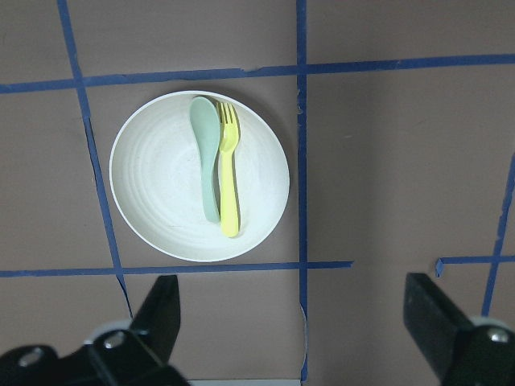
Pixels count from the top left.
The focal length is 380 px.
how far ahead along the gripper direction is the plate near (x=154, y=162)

about 28.2 cm

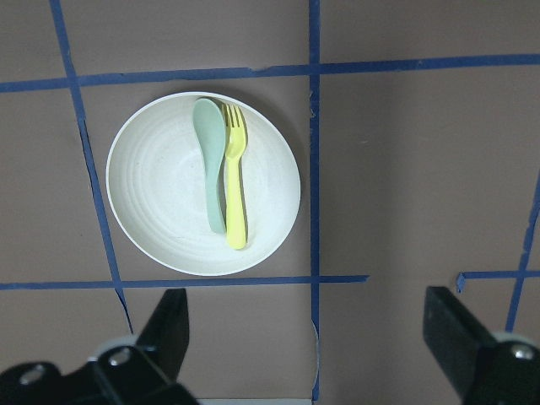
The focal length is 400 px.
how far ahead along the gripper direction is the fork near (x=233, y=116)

about 24.7 cm

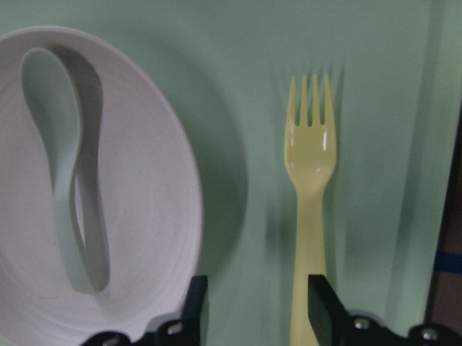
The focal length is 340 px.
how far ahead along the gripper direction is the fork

about 1.9 cm

